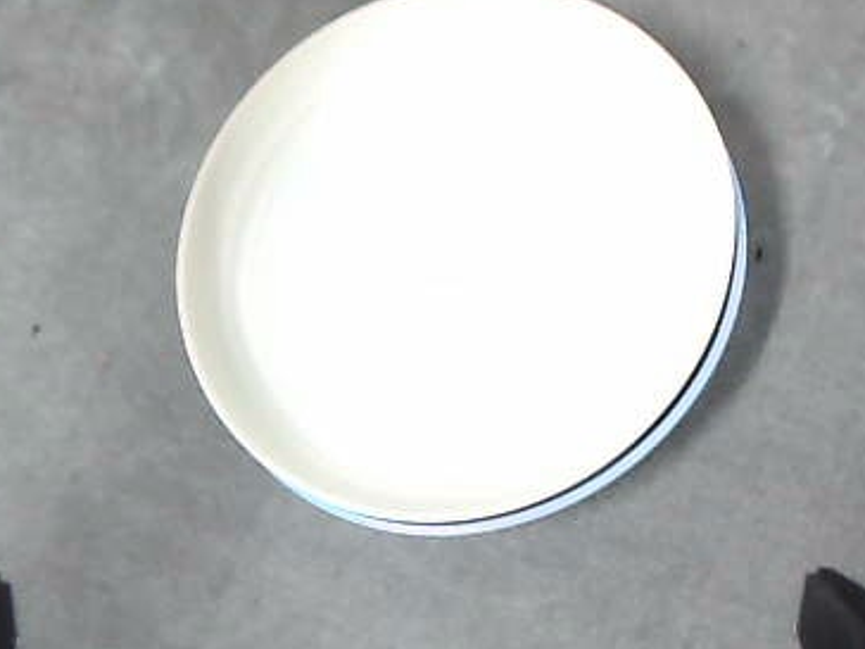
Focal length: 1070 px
- Estimate the distance between the fingertips and the white plate @ x=459, y=262. Give it in mm. Format: JSON
- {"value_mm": 289}
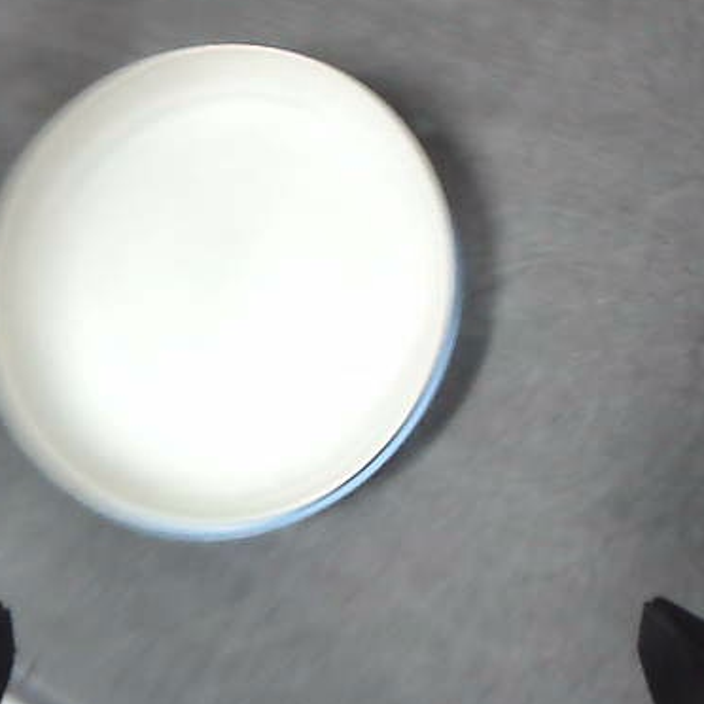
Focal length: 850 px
- Estimate the distance between the fingertips and the white plate @ x=220, y=298. Give it in mm. Format: JSON
- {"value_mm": 265}
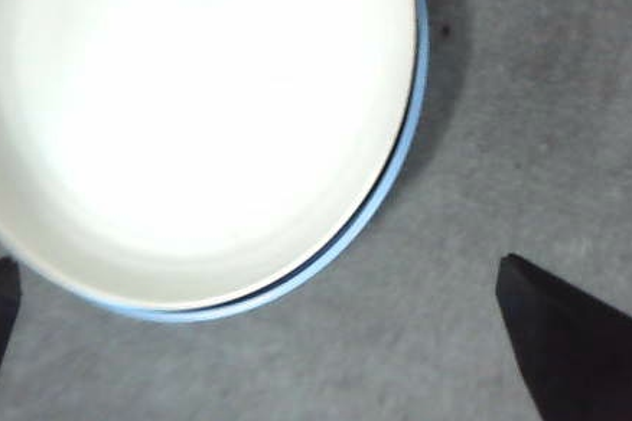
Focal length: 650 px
- Estimate the distance between the fingertips and the white plate @ x=170, y=35. Give it in mm. Format: JSON
- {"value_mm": 172}
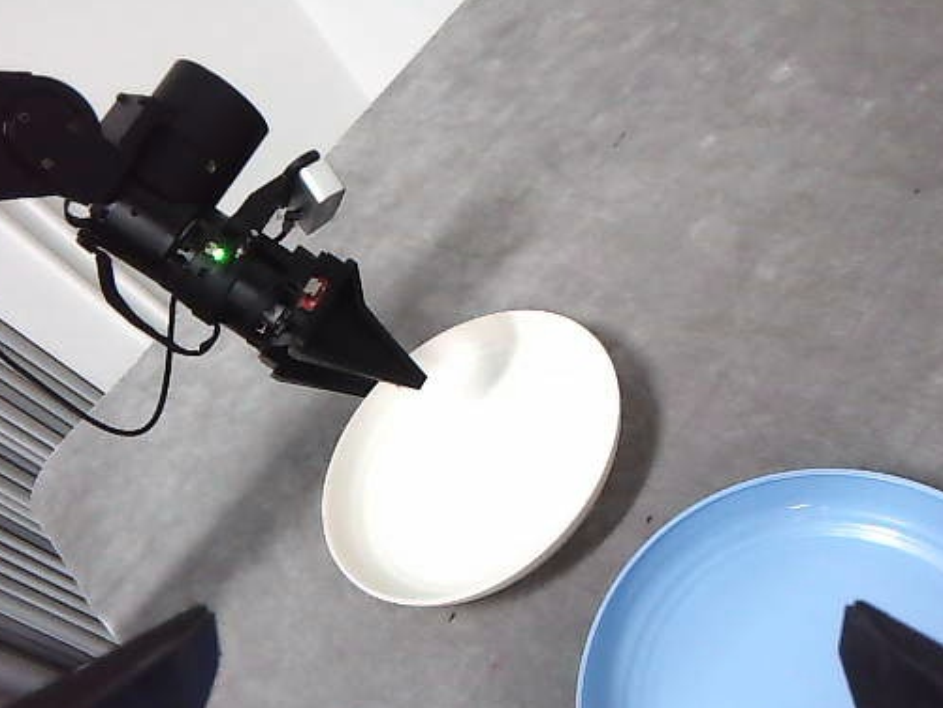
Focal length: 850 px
- Estimate the distance between the fingertips and the white plate @ x=462, y=481. Give it in mm. Format: JSON
- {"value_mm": 388}
